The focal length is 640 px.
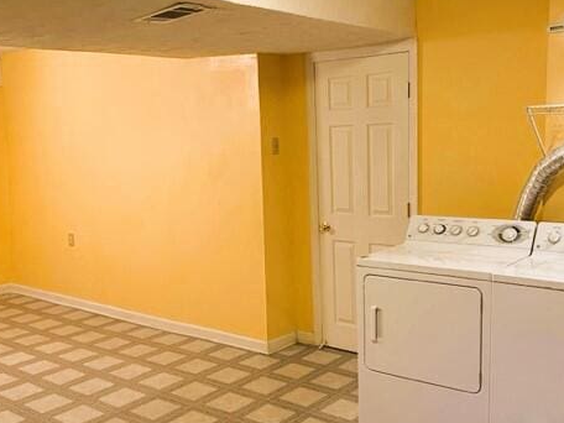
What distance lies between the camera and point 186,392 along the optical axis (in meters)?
3.88

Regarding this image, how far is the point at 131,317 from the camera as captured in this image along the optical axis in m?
5.39

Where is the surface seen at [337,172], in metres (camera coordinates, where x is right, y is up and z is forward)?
(0.37, 0.26, 4.37)

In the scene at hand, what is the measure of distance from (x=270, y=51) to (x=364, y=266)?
1.74m

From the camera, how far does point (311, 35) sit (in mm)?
3549

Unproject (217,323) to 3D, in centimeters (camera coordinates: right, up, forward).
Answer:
(-48, -84, 478)

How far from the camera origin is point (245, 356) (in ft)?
14.6

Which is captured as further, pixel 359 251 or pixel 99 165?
pixel 99 165

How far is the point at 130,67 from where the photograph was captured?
16.6 feet

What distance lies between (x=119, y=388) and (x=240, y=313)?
102 cm

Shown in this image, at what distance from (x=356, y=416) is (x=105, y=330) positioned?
8.27 ft

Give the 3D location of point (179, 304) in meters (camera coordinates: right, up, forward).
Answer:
(-0.80, -0.73, 5.01)

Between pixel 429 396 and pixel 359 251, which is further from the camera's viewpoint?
pixel 359 251

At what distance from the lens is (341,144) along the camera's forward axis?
432 centimetres

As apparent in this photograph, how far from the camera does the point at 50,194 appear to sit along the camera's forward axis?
6028 millimetres

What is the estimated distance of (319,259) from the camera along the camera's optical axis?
4553 mm

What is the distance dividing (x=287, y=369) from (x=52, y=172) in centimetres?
312

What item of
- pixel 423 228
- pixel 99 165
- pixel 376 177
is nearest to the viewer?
pixel 423 228

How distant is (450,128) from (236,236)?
1.67m

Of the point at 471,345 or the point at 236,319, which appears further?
the point at 236,319

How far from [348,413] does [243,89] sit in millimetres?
2222

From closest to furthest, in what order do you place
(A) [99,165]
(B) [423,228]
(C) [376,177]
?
1. (B) [423,228]
2. (C) [376,177]
3. (A) [99,165]

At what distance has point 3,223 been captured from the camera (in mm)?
6586
